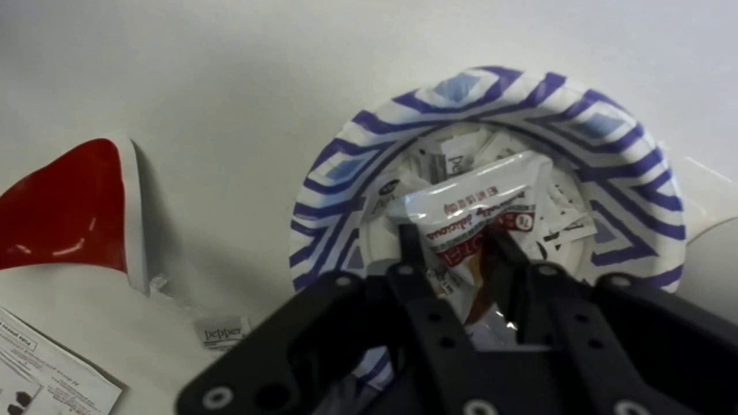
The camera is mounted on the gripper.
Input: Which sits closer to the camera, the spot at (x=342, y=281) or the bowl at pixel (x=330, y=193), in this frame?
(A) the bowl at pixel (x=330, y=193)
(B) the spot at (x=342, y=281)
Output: (B) the spot at (x=342, y=281)
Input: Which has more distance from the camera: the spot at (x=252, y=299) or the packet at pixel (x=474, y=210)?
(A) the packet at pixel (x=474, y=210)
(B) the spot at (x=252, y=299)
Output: (B) the spot at (x=252, y=299)
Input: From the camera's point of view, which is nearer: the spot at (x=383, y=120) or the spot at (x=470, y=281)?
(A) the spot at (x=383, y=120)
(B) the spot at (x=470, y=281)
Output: (A) the spot at (x=383, y=120)
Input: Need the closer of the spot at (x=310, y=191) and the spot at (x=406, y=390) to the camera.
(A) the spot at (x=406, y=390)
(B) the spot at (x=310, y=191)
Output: (A) the spot at (x=406, y=390)
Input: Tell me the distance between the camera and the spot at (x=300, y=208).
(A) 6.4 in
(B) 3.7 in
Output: (A) 6.4 in
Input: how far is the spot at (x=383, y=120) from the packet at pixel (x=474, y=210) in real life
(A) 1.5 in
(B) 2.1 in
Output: (B) 2.1 in
